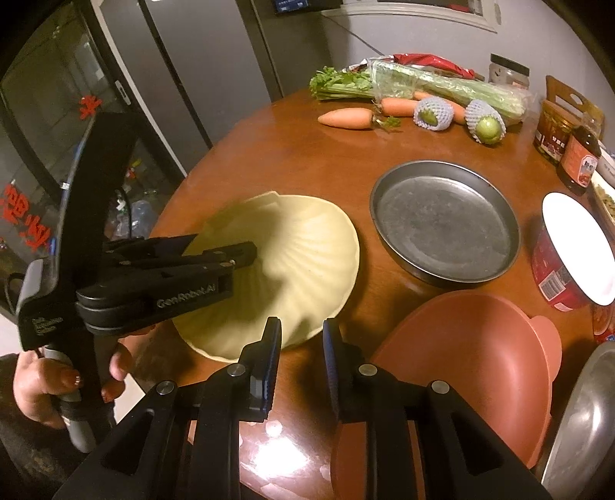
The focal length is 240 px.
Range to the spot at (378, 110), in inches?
It's about 11.9 inches away.
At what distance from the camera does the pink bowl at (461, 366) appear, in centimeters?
11.7 centimeters or so.
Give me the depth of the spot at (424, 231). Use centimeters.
It's 18.2 centimeters away.
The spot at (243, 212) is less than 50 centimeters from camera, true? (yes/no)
Yes
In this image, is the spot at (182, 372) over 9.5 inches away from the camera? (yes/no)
No
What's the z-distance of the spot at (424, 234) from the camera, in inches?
Estimated at 7.1 inches.
